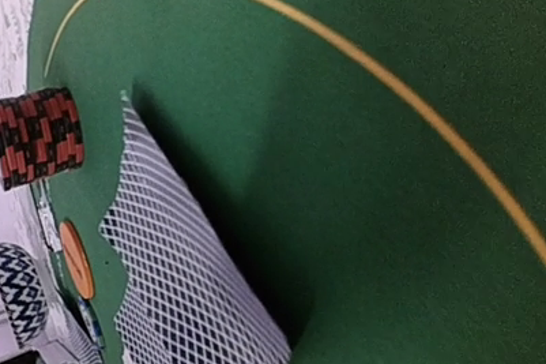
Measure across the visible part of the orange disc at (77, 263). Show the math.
Physical span ≈ 4.7 cm
Edge pixels: (64, 223), (89, 299)
Span in pixels = √((89 − 64)² + (299 − 223)²) = 80 px
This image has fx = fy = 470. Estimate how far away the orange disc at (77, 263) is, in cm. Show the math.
Distance from the camera = focal length × physical span / span in pixels = 470 × 4.7 / 80 = 27.6 cm
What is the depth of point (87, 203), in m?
0.21
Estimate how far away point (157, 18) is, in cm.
10.5
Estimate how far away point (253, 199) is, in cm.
9.5
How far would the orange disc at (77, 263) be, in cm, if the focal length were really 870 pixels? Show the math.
Distance from the camera = focal length × physical span / span in pixels = 870 × 4.7 / 80 = 51.1 cm
